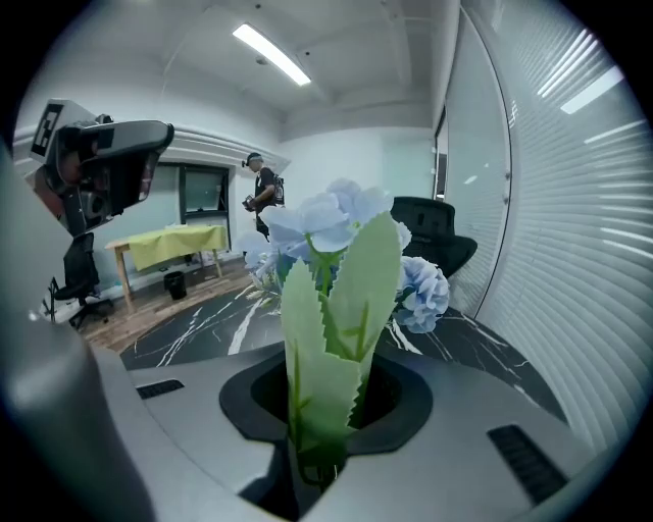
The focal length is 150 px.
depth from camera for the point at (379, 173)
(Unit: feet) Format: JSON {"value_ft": 7.3}
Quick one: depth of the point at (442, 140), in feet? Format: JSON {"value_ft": 5.4}
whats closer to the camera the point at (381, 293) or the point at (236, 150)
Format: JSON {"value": "point at (381, 293)"}
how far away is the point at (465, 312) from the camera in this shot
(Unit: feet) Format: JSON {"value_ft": 1.9}
